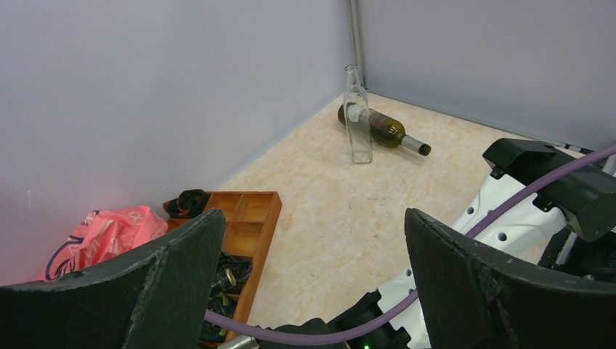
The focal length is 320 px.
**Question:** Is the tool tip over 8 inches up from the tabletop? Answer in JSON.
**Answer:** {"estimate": true}

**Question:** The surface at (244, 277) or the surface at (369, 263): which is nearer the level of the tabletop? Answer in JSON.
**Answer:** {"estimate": "surface at (369, 263)"}

